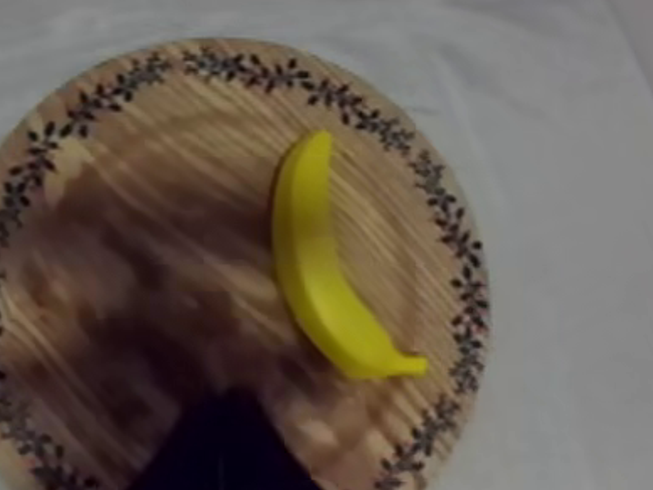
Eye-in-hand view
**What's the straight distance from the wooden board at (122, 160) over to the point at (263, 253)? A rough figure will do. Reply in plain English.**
Estimated: 9 cm.

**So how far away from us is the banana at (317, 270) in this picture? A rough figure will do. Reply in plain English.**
The banana at (317, 270) sits about 33 cm away.

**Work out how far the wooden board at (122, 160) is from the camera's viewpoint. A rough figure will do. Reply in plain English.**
About 35 cm.

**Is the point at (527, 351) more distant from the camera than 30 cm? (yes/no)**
Yes

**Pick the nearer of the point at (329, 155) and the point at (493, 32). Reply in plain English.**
The point at (329, 155) is in front.

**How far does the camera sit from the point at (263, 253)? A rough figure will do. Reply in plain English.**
It's about 36 cm away.

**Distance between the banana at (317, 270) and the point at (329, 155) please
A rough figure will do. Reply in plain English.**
Estimated: 7 cm.

